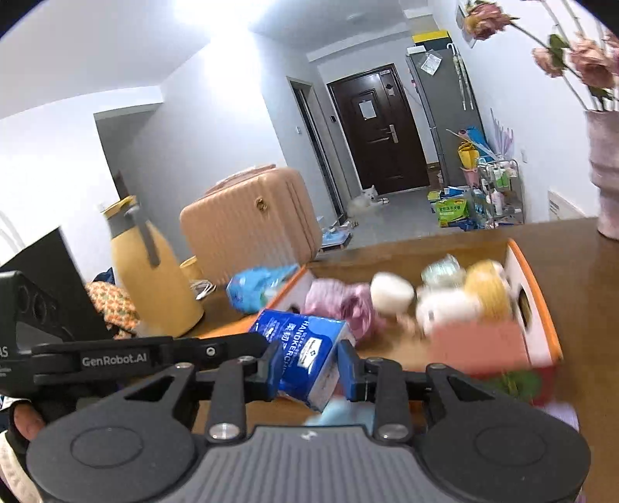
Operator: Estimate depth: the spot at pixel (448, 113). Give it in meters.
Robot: 2.246
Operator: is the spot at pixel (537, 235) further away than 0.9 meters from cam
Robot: Nope
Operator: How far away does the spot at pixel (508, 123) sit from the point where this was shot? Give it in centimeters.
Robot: 138.1
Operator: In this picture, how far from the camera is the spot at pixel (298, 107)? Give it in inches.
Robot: 121.9
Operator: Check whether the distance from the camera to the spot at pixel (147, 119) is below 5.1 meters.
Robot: Yep
